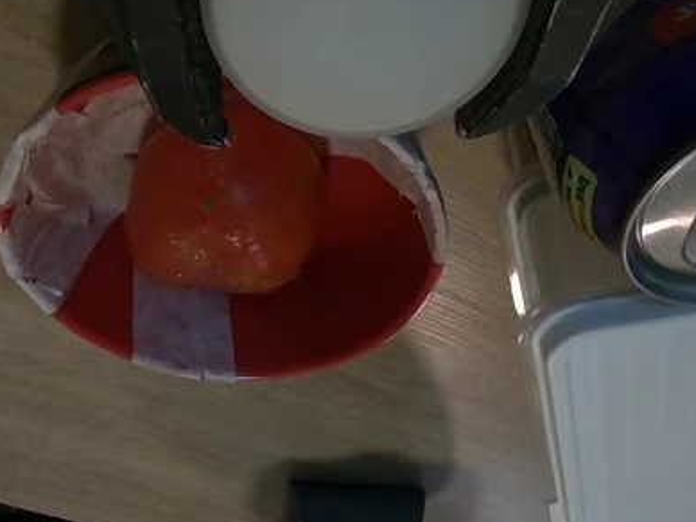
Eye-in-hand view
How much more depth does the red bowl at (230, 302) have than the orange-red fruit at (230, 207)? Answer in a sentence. Compared with the orange-red fruit at (230, 207), the red bowl at (230, 302) is farther from the lens by 3.6cm.
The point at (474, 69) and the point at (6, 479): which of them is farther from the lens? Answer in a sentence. Between the point at (474, 69) and the point at (6, 479), the one lying at greater depth is the point at (6, 479).
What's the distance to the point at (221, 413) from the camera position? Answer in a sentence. Measured from the camera, the point at (221, 413) is 42.2cm away.
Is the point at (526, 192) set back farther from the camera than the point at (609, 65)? yep
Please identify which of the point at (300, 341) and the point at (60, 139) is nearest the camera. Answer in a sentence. Weighing the point at (300, 341) against the point at (60, 139) for camera distance, the nearer is the point at (60, 139).
